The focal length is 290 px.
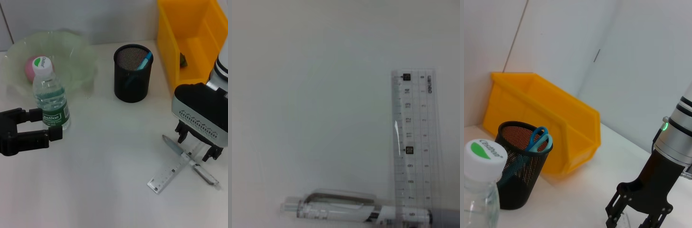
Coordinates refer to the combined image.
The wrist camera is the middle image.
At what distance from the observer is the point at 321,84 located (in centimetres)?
19.6

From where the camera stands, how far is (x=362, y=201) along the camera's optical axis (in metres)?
0.188

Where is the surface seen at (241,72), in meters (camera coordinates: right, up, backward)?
(-0.070, 0.028, -0.195)

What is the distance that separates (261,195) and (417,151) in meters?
0.107

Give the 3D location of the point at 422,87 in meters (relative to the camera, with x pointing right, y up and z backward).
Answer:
(0.053, 0.018, -0.198)

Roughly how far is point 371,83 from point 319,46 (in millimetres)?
43

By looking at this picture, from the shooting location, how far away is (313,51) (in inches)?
7.78

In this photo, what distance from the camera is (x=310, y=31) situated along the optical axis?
199mm

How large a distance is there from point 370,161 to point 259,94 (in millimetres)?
88

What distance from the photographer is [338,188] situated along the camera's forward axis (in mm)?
191

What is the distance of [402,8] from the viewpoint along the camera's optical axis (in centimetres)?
20.2

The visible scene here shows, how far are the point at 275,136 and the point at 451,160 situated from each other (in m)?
0.119

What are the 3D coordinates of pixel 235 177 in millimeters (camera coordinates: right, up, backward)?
(-72, -42, -189)

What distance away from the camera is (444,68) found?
0.657 feet

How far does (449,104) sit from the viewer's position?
198mm

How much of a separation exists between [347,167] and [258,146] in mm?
60

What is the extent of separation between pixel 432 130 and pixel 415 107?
1.9 cm

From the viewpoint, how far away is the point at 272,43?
197mm
